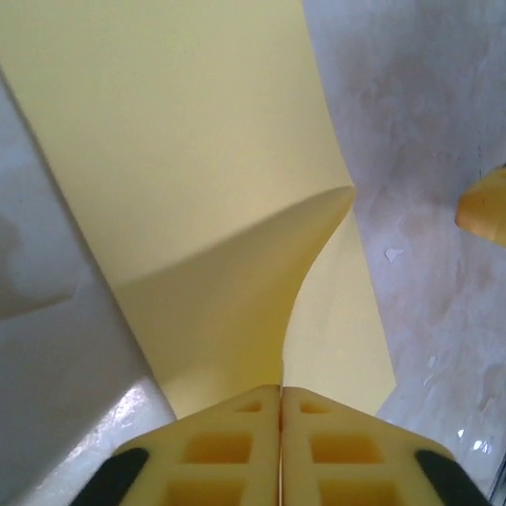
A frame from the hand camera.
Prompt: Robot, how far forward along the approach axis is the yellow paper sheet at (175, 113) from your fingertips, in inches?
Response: Still 1.7 in.

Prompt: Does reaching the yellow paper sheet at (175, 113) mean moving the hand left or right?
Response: Left, I think.

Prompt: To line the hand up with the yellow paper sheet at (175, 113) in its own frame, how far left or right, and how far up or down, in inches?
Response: You'd move 1.1 in left and 2.3 in up.

